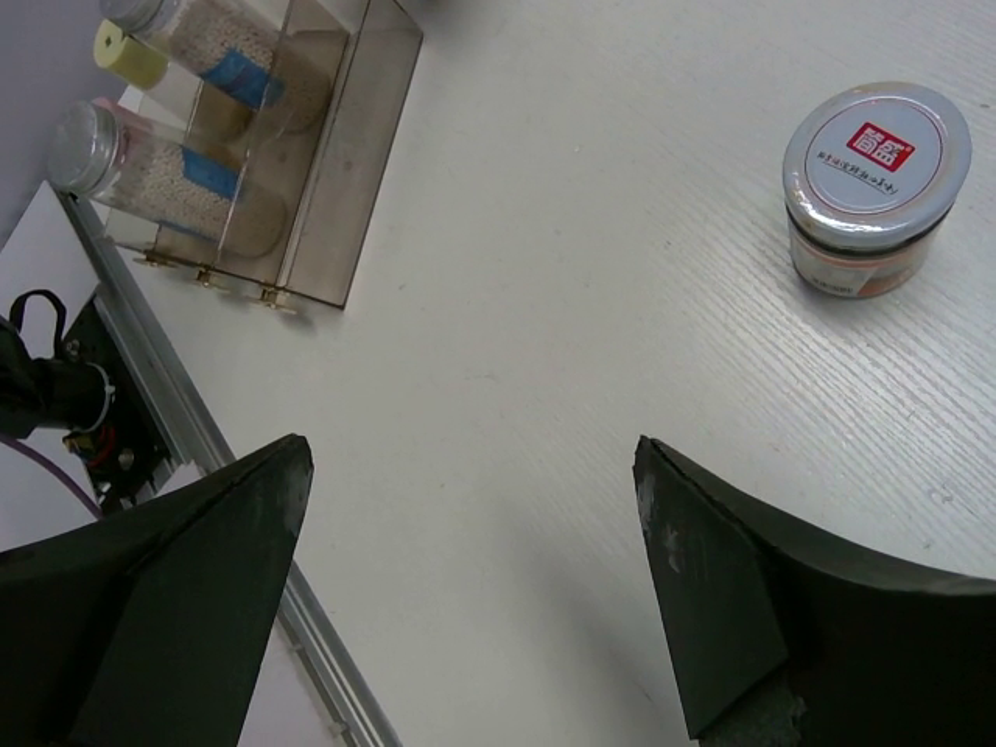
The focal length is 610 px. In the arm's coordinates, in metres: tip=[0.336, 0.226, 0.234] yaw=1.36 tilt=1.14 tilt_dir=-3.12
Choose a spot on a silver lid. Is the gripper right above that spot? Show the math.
Silver lid: pixel (876, 162)
Where the gripper would land: (662, 479)
Offset right in the image: about 0.106 m
Offset up in the image: about 0.113 m
Image right, in the arm's axes = (cos(yaw), sin(yaw)) = (cos(1.36), sin(1.36)) = (0.209, 0.978)
Image up, in the arm's axes = (-sin(yaw), cos(yaw)) = (-0.978, 0.209)
Move = offset right * image right + offset up * image up = 0.106 * (0.209, 0.978) + 0.113 * (-0.978, 0.209) = (-0.088, 0.127) m
Goal = tip + move = (0.336, 0.226) + (-0.088, 0.127) = (0.248, 0.353) m
Length of the move = sqrt((-0.088)^2 + 0.127^2) = 0.155 m
Lined up (within 0.02 m)? 0.155 >= 0.02, so no
